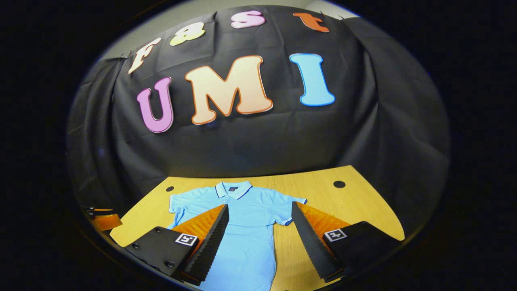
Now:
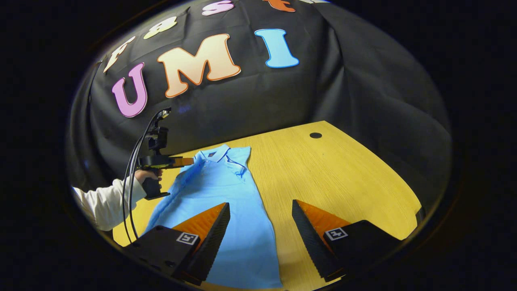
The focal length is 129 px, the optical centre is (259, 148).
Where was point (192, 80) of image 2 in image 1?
[221, 109]
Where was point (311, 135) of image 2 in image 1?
[334, 183]
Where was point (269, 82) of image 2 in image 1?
[301, 122]
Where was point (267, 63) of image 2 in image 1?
[301, 99]
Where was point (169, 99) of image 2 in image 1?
[195, 125]
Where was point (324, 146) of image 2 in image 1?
[345, 198]
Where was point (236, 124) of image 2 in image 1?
[261, 162]
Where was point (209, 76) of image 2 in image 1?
[239, 108]
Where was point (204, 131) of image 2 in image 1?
[228, 163]
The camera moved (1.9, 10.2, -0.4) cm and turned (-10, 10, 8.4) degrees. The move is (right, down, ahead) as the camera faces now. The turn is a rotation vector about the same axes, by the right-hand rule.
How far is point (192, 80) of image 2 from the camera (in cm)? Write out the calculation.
Same point in image 1: (221, 109)
Lens distortion: too large to triangulate
Depth by eye ≈ 43.8 cm
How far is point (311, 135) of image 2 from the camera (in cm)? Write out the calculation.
Same point in image 1: (334, 183)
Lens distortion: too large to triangulate
Depth by eye ≈ 52.9 cm
